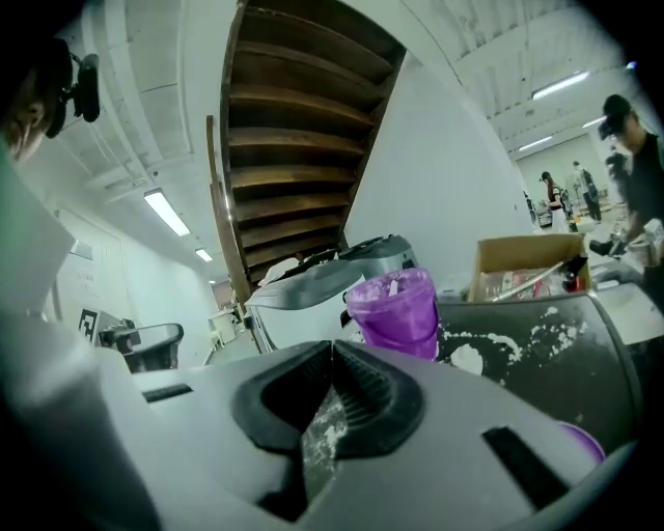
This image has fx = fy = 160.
What's the distance from my viewpoint to the tub at (394, 309)? Tell me briefly.
Estimated at 8.4 in.
is the point at (399, 300) nearer to camera compared to the point at (221, 264)
Return a boolean.
True
Out of the point at (421, 251) and the point at (371, 189), which is closer in? Answer in a sentence.
It looks like the point at (421, 251) is nearer.
If you stretched a string from the point at (371, 189) straight to the tub at (394, 309), how long would it be? Answer in a sentence.
That's roughly 58.7 in.
What depth does the camera see the point at (419, 188) at? Tell me briefly.
About 42.5 in.
does the camera sit more than 20 in from the point at (308, 160)
Return a boolean.
True
The point at (246, 248): less than 90 in from camera? Return a boolean.
True
